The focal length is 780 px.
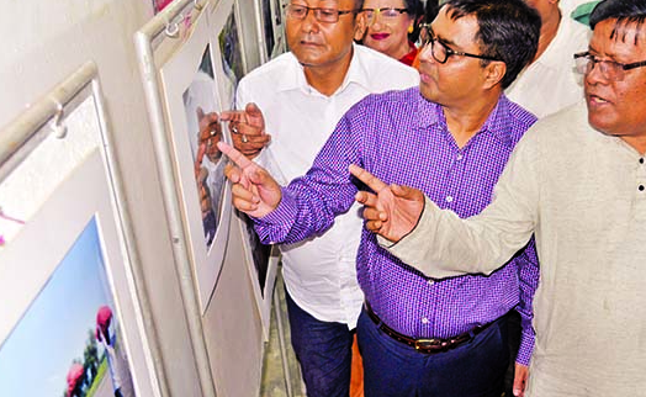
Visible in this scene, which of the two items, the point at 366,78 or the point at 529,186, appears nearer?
the point at 529,186

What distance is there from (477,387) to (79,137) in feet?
5.32

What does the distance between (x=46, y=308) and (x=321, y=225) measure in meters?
1.39

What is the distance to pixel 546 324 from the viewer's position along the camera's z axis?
2.09m

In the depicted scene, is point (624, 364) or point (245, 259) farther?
point (245, 259)

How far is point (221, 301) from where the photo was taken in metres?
2.04

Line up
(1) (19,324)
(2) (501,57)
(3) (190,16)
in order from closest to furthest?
1. (1) (19,324)
2. (3) (190,16)
3. (2) (501,57)

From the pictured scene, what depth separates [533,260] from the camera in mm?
2254

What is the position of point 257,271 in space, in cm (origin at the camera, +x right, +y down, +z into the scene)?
(-23, 26, 277)

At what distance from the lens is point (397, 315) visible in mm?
2217

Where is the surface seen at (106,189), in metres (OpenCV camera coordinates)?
(-0.29, -0.01, 1.09)

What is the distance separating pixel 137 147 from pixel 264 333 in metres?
1.60

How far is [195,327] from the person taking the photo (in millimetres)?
1674

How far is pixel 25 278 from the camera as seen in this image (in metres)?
0.81

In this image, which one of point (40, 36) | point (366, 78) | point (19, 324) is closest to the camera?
point (19, 324)

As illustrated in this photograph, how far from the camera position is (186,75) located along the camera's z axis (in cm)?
172

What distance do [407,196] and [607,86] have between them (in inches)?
22.7

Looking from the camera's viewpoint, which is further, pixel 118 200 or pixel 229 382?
pixel 229 382

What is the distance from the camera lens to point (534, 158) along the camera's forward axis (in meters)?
1.99

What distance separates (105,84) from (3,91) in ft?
1.29

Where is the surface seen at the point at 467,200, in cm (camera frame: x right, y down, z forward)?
(41, 0, 219)

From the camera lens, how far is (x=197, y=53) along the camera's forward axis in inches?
73.2

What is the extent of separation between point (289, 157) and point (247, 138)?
0.23 metres
